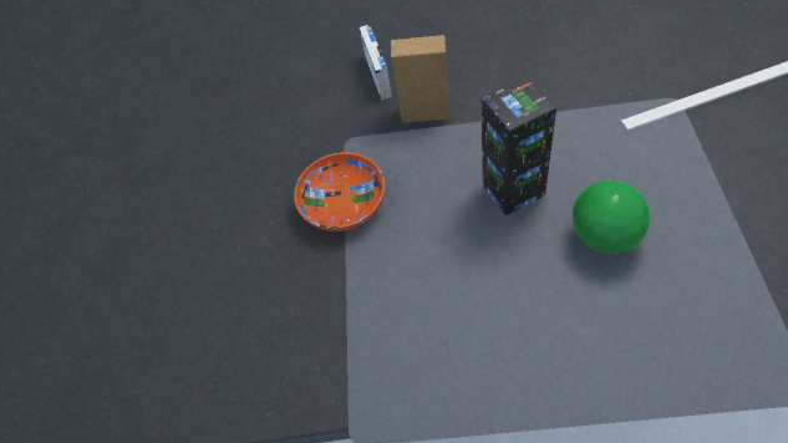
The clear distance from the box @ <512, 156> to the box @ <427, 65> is 4 inches.
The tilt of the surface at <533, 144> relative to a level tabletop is 90 degrees.
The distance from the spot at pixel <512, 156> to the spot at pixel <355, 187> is 8 inches.
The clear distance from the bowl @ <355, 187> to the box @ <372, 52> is 4 inches.
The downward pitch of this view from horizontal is 58 degrees.
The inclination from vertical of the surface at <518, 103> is 90 degrees.
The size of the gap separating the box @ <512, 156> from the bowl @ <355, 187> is 4 inches.
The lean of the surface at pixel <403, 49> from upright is 88 degrees.
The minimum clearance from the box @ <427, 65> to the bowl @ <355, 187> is 3 inches.
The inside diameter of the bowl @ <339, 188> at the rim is 4 inches.
